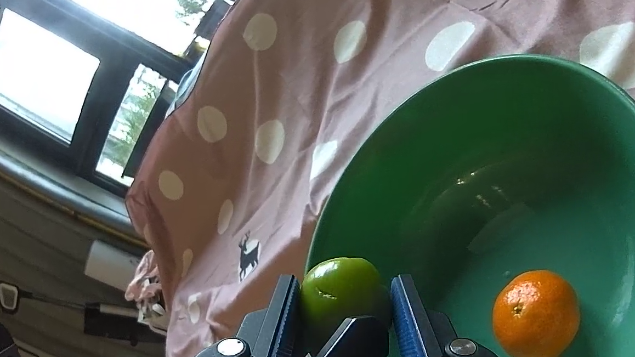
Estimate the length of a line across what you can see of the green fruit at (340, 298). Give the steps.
Real span ≈ 2.9 cm
Edge pixels: (301, 313), (383, 284)
Span in pixels = √((383 − 301)² + (313 − 284)²) = 87 px
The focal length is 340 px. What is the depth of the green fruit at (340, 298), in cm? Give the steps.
Distance = focal length × real span ÷ span in pixels = 340 × 2.9 ÷ 87 = 11.3 cm
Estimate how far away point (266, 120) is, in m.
0.527
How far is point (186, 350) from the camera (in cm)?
51.0
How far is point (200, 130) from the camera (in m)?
0.601
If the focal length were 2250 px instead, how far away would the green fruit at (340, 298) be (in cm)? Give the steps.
Distance = focal length × real span ÷ span in pixels = 2250 × 2.9 ÷ 87 = 75.0 cm
